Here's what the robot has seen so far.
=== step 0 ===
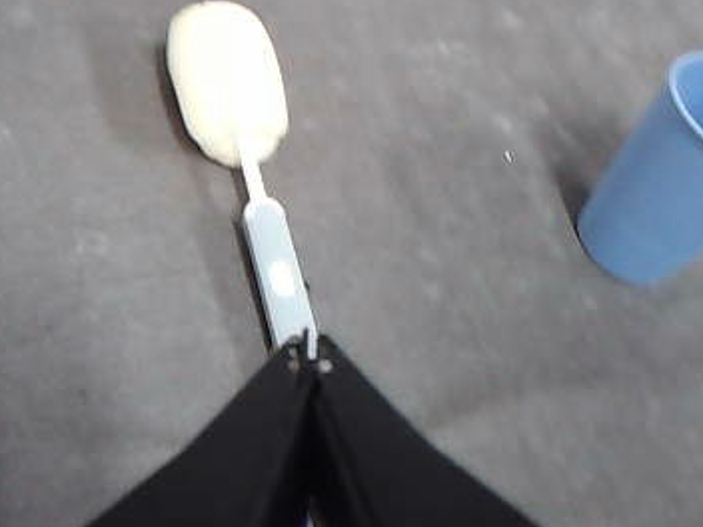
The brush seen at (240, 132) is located 29.9 centimeters from the end effector's fingertips.
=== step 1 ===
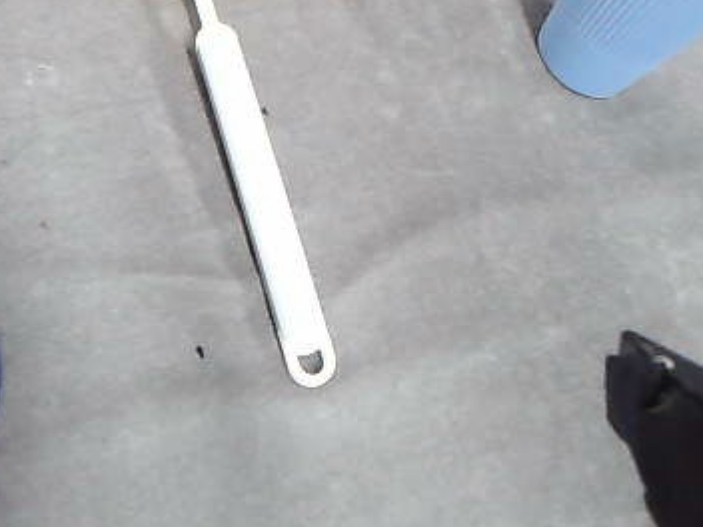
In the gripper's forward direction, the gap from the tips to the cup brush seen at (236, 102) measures 26.1 centimeters.
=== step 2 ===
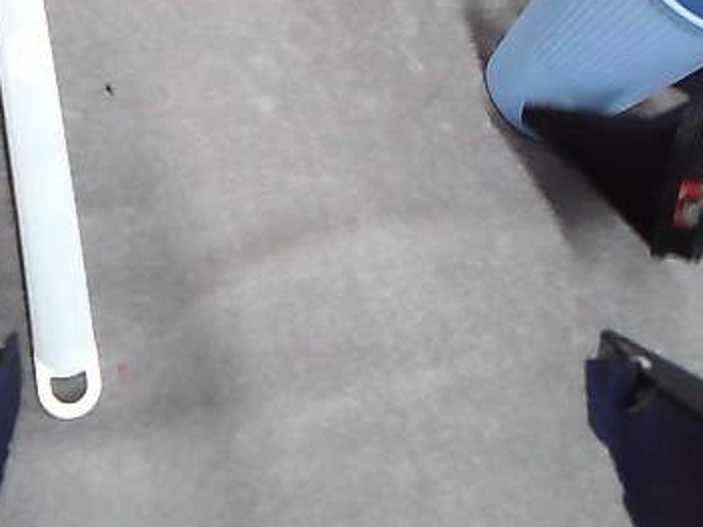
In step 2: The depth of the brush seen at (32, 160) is 29.8 centimeters.
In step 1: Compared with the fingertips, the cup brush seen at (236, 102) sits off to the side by 3.1 centimeters to the left.
